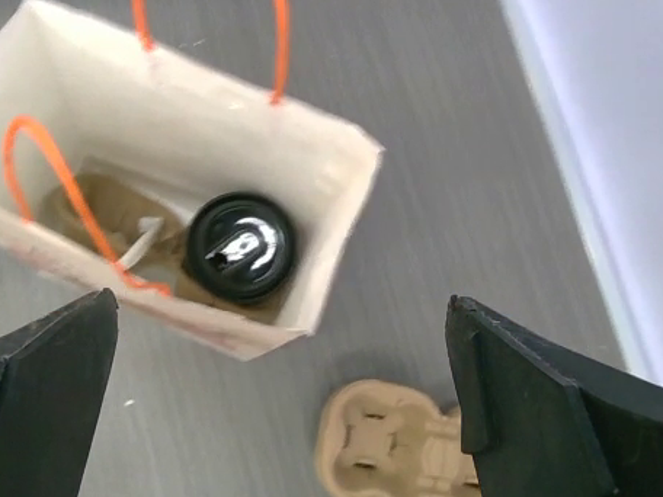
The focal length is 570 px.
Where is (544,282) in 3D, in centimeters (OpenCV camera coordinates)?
(23.0, 3.7, 63.7)

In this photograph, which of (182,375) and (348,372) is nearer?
(182,375)

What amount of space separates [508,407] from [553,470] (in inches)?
0.74

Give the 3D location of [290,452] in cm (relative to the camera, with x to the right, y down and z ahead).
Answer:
(-3.9, 19.1, 53.3)

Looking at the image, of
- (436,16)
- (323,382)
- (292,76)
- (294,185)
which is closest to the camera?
(294,185)

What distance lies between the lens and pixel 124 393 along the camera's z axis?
505 mm

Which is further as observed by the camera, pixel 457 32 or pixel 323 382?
pixel 457 32

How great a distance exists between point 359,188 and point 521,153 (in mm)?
405

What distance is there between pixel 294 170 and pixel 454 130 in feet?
1.04

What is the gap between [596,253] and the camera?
66.4 cm

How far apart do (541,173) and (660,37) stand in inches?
6.81

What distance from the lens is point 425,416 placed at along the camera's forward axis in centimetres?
51.3

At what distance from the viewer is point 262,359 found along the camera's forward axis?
542mm

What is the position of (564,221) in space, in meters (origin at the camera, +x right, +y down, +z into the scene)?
(0.261, -0.030, 0.659)

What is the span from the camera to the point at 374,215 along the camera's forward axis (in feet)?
1.97

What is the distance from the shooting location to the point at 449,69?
0.66 meters

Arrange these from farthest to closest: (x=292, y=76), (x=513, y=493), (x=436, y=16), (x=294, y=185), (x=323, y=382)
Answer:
(x=436, y=16)
(x=292, y=76)
(x=323, y=382)
(x=294, y=185)
(x=513, y=493)

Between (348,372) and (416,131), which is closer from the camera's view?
(348,372)

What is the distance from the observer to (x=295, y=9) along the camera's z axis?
624 mm

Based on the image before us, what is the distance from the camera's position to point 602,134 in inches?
25.73

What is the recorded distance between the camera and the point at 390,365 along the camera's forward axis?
0.57 meters

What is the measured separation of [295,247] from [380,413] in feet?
0.61

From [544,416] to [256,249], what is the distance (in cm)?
35.7
